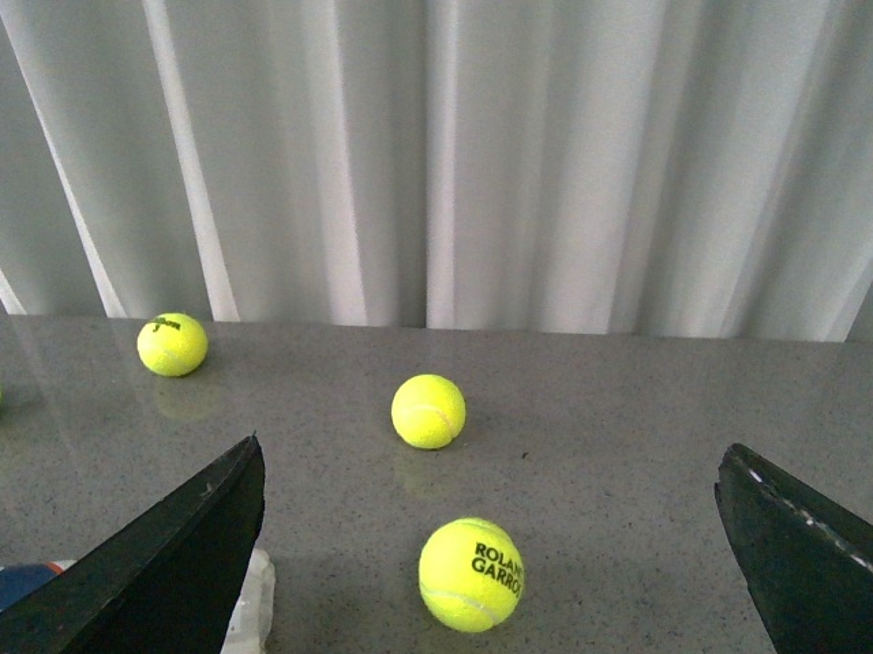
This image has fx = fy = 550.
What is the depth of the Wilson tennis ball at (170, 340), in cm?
58.5
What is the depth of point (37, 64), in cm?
54.6
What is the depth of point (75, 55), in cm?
55.8
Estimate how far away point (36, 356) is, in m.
0.650
